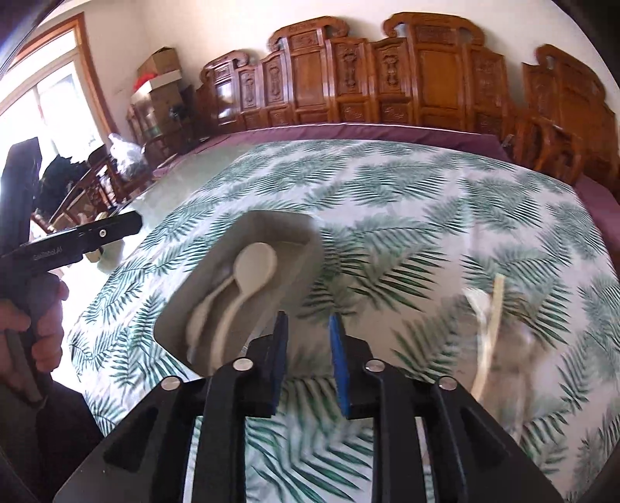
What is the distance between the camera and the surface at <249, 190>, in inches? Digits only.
18.9
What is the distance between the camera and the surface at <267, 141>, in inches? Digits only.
43.5
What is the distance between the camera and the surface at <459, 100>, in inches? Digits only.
29.8
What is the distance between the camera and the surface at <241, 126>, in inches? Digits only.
57.1
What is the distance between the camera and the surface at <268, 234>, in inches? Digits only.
12.9
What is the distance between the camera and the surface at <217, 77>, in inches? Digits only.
50.8
